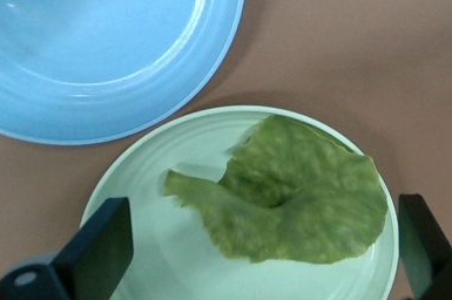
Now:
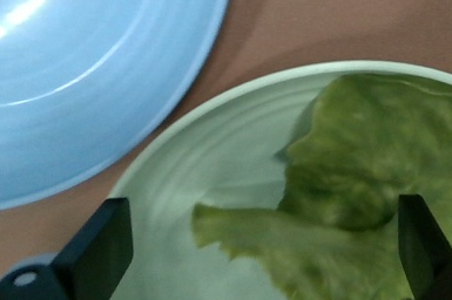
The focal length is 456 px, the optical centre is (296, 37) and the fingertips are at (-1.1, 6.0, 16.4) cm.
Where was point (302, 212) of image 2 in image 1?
[232, 188]
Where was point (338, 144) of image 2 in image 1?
[262, 153]
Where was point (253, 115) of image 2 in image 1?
[217, 124]
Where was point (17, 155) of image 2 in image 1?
[69, 114]
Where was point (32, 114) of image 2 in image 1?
[82, 93]
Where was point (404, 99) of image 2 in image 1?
[306, 136]
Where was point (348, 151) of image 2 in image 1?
[267, 159]
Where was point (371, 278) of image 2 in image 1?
[262, 236]
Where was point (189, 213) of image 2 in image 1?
[164, 174]
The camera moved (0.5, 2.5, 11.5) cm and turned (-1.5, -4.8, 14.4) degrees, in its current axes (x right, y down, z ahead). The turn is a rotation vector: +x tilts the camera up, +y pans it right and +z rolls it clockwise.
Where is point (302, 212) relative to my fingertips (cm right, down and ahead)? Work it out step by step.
In image 1: (232, 188)
Lens distortion: small
With the camera's turn undone = (232, 188) rotated by (1.5, 4.8, -14.4) degrees = (308, 181)
Disparity in y = 181 - 212 = -31 px
Pixels from centre = 181 - 37 = 144 px
Depth = (focal length * move down - pixels from centre * move ahead) / disparity = (456 * 2.5 - 144 * 11.5) / (-31) = (1140 - 1656) / (-31) = -516 / (-31) = 16.6 cm
Right of the camera = (x - centre x) * depth / focal length = (302 - 296) * 16.6 / 456 = 0.2 cm
Down from the camera = (y - centre y) * depth / focal length = (212 - 37) * 16.6 / 456 = 6.4 cm
Offset = (right, down, depth) - fingertips = (0.2, 6.4, 16.6) - (-1.1, 6.0, 16.4) = (1.3, 0.4, 0.2) cm
Is that point where the fingertips would close? yes
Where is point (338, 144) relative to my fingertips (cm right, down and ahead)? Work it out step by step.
In image 1: (262, 153)
Lens distortion: small, but the point shifts too little to triangulate reliably
Depth: about 16.4 cm
Right of the camera = (x - centre x) * depth / focal length = (338 - 296) * 16.4 / 456 = 1.5 cm
Down from the camera = (y - centre y) * depth / focal length = (144 - 37) * 16.4 / 456 = 3.8 cm
Offset = (right, down, depth) - fingertips = (1.5, 3.8, 16.4) - (-1.1, 6.0, 16.4) = (2.6, -2.2, 0.0) cm
Is that point where the fingertips would close? no
